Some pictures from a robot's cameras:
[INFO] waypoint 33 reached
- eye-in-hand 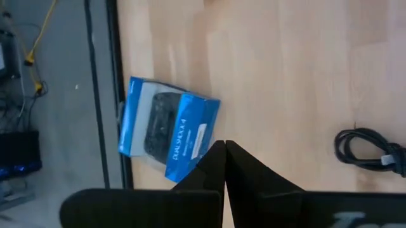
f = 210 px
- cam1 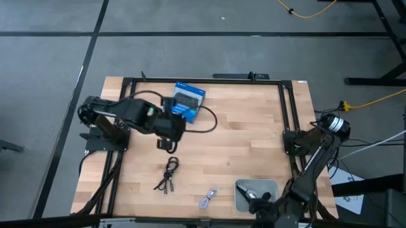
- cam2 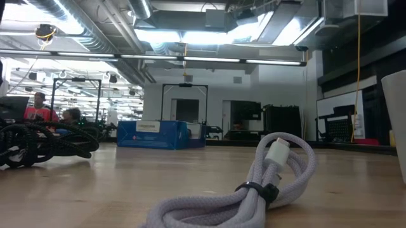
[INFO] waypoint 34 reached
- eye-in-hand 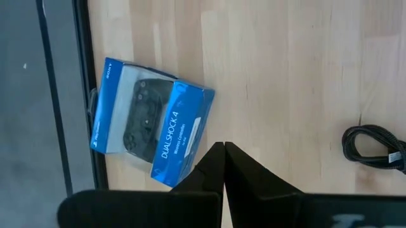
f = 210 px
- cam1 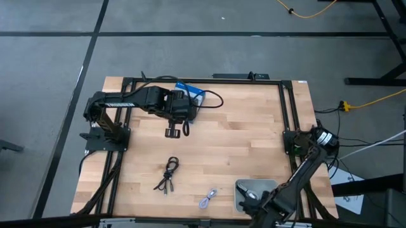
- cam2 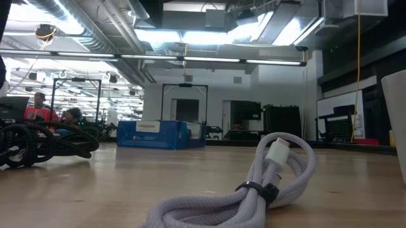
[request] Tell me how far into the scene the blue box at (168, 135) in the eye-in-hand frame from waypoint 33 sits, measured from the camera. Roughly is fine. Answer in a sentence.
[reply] From where the picture was taken, the blue box at (168, 135) in the eye-in-hand frame from waypoint 33 is about 42 cm away.
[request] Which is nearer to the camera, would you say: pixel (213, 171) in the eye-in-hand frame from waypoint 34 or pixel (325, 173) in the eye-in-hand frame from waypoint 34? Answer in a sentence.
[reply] Comparing pixel (213, 171) in the eye-in-hand frame from waypoint 34 with pixel (325, 173) in the eye-in-hand frame from waypoint 34, the nearer to the camera is pixel (213, 171) in the eye-in-hand frame from waypoint 34.
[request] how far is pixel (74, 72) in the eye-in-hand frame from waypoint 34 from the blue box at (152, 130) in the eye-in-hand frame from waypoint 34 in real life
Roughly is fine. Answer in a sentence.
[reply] The estimated distance from pixel (74, 72) in the eye-in-hand frame from waypoint 34 to the blue box at (152, 130) in the eye-in-hand frame from waypoint 34 is 31 cm.
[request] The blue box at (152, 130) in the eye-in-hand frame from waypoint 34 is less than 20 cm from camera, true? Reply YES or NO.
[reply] NO
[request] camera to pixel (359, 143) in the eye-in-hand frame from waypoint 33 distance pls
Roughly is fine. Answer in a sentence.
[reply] Relative to the camera, pixel (359, 143) in the eye-in-hand frame from waypoint 33 sits at a depth of 31 cm.
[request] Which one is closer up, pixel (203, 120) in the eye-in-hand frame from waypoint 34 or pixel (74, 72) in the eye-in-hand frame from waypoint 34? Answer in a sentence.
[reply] In the depth comparison of pixel (203, 120) in the eye-in-hand frame from waypoint 34 and pixel (74, 72) in the eye-in-hand frame from waypoint 34, the closer one is pixel (203, 120) in the eye-in-hand frame from waypoint 34.
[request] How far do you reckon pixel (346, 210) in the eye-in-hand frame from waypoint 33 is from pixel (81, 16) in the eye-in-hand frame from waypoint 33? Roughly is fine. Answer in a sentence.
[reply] The Euclidean distance from pixel (346, 210) in the eye-in-hand frame from waypoint 33 to pixel (81, 16) in the eye-in-hand frame from waypoint 33 measures 250 cm.
